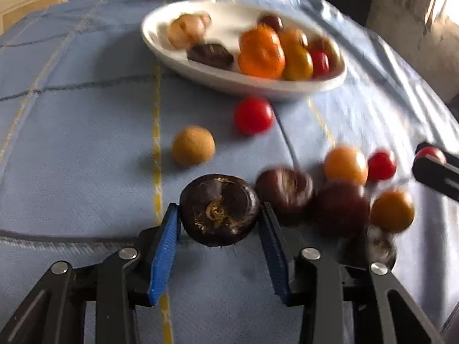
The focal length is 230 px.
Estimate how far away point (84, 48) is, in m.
0.264
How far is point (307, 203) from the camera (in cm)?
14.1
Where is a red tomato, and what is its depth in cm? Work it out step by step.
Position in the image: (254, 117)
Opposite edges: (234, 121), (272, 109)
Span in pixels = √((272 − 234)² + (121 − 109)²) = 40 px
Real span ≈ 3.2 cm
Depth = focal length × real span / span in pixels = 230 × 3.2 / 40 = 18.4 cm
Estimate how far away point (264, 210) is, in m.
0.113
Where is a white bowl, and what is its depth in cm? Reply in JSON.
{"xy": [231, 19], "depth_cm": 33.4}
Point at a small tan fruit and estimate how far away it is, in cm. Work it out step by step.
Position in the image: (193, 148)
Opposite edges: (172, 156), (212, 136)
Span in pixels = √((212 − 172)² + (156 − 136)²) = 45 px
Real span ≈ 3.0 cm
Depth = focal length × real span / span in pixels = 230 × 3.0 / 45 = 15.3 cm
